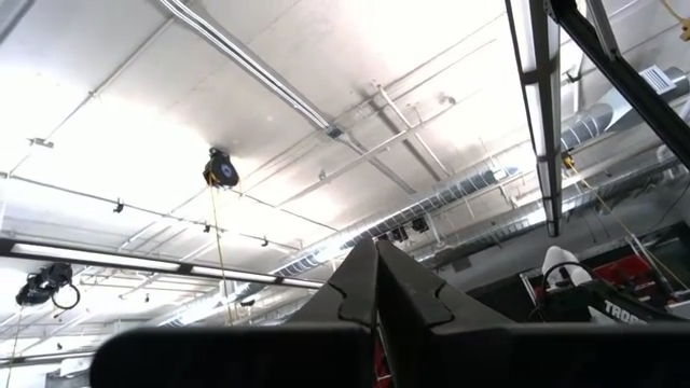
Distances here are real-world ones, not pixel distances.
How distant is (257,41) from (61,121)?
132.7 centimetres

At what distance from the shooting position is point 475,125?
3323mm

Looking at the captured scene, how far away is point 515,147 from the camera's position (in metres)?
3.808

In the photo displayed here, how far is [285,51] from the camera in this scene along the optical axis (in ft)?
7.048

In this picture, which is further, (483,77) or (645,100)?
(483,77)

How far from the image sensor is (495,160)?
3.830 meters

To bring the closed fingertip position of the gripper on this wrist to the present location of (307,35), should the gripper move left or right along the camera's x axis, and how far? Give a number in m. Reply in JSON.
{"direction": "left", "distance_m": 0.249}

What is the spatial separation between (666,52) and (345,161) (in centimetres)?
295.0

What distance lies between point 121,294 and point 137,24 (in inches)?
142.76

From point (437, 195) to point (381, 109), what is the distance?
1.603 meters

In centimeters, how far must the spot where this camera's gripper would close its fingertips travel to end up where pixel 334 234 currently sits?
438.3

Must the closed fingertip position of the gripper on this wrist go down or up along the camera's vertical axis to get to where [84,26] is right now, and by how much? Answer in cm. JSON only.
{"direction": "up", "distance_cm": 87.6}

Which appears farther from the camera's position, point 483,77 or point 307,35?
point 483,77

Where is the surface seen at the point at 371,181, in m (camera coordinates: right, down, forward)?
(0.253, -0.170, 3.709)

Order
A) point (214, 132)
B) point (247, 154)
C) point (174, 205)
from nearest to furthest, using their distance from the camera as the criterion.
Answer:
point (214, 132)
point (247, 154)
point (174, 205)

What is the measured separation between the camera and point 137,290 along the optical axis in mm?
4276

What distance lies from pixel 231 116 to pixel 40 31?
1.074 meters

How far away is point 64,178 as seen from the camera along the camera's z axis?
255.7 centimetres

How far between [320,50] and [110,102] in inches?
52.98

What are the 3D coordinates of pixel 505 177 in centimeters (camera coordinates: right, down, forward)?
(178.8, -23.2, 394.9)

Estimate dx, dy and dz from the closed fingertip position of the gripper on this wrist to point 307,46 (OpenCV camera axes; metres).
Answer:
(-0.257, -0.957, 2.055)

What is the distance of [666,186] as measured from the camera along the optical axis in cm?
456.4

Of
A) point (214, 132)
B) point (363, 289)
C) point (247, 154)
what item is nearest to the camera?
point (363, 289)

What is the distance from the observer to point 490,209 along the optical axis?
4.711 metres

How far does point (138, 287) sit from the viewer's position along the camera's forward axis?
167.52 inches

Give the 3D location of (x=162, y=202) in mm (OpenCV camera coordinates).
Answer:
(-1649, 39, 3093)

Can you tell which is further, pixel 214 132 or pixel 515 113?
pixel 515 113
